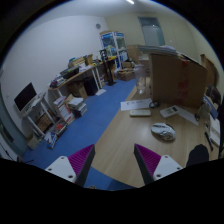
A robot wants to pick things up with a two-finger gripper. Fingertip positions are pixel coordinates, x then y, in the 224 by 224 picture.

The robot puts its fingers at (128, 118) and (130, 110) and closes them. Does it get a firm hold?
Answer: No

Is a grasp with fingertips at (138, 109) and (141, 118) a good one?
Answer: Yes

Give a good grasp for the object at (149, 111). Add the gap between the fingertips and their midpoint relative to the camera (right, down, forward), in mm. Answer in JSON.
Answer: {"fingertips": [[142, 109], [142, 119]], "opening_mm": 81, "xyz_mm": [170, 12, 472]}

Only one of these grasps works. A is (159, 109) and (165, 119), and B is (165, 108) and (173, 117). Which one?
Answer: B

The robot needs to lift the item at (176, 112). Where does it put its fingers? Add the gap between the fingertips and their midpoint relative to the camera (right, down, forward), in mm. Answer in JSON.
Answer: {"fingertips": [[163, 109], [170, 119]], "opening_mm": 88, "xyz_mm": [309, 12, 427]}

